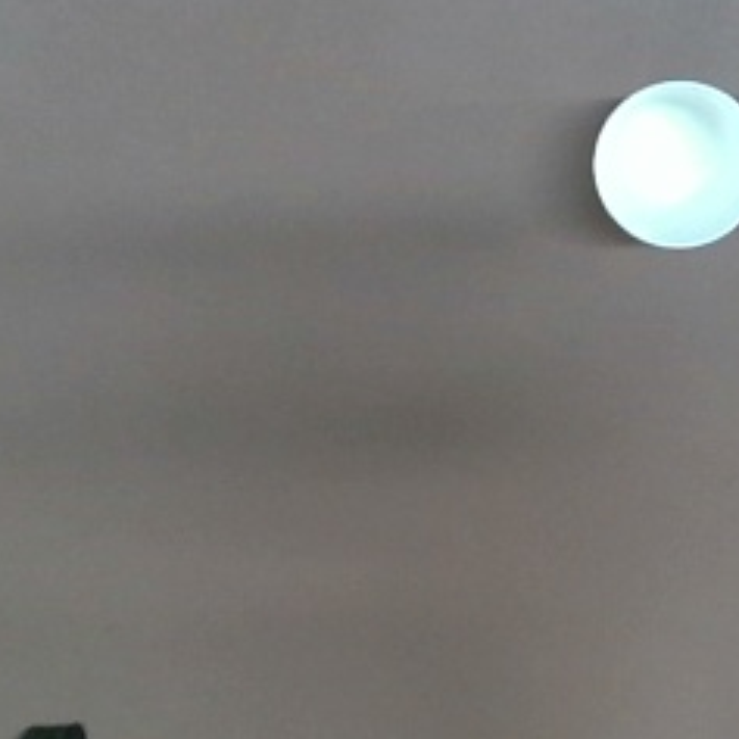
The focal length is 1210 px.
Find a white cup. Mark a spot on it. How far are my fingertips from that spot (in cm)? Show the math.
Where the fingertips would meet: pixel (444, 737), depth ≈ 16.4 cm
White cup: pixel (681, 154), depth ≈ 59.5 cm
Forward = object depth - fingertip depth = 59.5 - 16.4 = 43.1 cm
Right of the fingertips ≈ 8.8 cm
Down from the fingertips ≈ -13.0 cm
Distance = √(forward² + right² + down²) = √(43.1² + 8.8² + (-13.0)²) = 45.9 cm
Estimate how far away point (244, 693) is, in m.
0.713
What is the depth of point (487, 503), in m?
0.676
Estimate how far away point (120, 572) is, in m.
0.702
